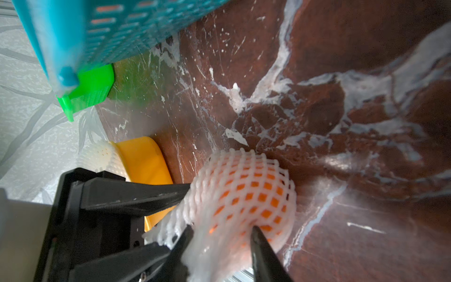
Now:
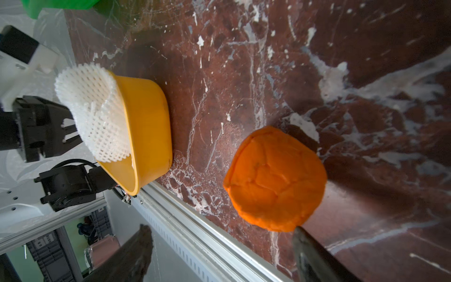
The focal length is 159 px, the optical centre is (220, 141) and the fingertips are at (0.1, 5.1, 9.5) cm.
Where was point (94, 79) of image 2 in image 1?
[102, 151]
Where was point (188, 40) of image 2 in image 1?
[156, 100]
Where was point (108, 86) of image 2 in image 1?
[110, 153]
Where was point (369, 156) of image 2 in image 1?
[279, 145]
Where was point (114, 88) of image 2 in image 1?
[114, 152]
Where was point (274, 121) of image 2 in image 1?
[218, 139]
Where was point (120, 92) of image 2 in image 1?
[118, 153]
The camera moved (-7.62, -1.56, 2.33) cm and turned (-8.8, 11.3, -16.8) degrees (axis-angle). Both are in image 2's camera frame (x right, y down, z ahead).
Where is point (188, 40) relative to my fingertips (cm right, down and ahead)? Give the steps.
Same point in image 1: (156, 100)
Lens distortion: small
Corrected for the turn = (156, 100) rotated by (8.8, -11.3, 16.8) degrees = (132, 42)
Shift in x = 132 - 188 = -56 px
Pixels from centre = 132 - 220 = -88 px
Depth = (focal length * move right - pixels from centre * move ahead) / shift = (159 * (-7.62) - (-88) * 2.33) / (-56) = (-1211.58 - (-205.04)) / (-56) = -1006.54 / (-56) = 18.0 cm
Right of the camera ≈ -3.6 cm
Down from the camera ≈ -10.7 cm
From the fingertips = (right, down, depth) - fingertips = (-3.6, -10.7, 18.0) - (0.1, 5.1, 9.5) = (-3.7, -15.8, 8.5) cm
If I closed now, would that point be between the fingertips? no
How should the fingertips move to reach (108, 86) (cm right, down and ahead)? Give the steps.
Same point in image 1: (110, 153)
Lens distortion: small
Corrected for the turn = (110, 153) rotated by (8.8, -11.3, 16.8) degrees = (59, 85)
Shift in x = 59 - 108 = -49 px
Pixels from centre = 59 - 220 = -161 px
Depth = (focal length * move right - pixels from centre * move ahead) / shift = (159 * (-7.62) - (-161) * 2.33) / (-49) = (-1211.58 - (-375.13)) / (-49) = -836.45 / (-49) = 17.1 cm
Right of the camera ≈ -12.0 cm
Down from the camera ≈ -5.5 cm
From the fingertips = (right, down, depth) - fingertips = (-12.0, -5.5, 17.1) - (0.1, 5.1, 9.5) = (-12.1, -10.6, 7.6) cm
If I closed now, would that point be between the fingertips? no
